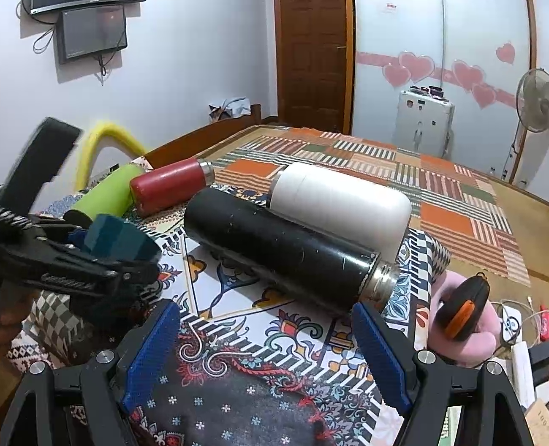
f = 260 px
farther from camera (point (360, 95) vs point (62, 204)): Point (360, 95).
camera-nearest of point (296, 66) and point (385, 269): Point (385, 269).
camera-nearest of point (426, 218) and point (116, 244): Point (116, 244).
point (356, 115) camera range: 76.0 inches.
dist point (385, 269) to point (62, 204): 29.2 inches.
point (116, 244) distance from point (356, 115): 83.9 inches.
